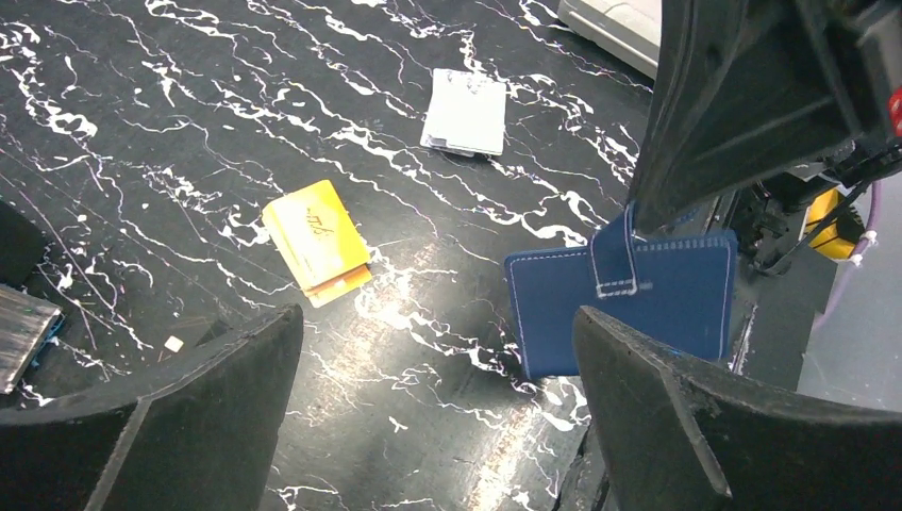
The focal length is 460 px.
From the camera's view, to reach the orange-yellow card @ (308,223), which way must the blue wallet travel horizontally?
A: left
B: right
A
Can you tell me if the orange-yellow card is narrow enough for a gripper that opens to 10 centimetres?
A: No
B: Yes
B
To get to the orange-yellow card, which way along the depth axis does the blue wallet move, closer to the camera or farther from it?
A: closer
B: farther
B
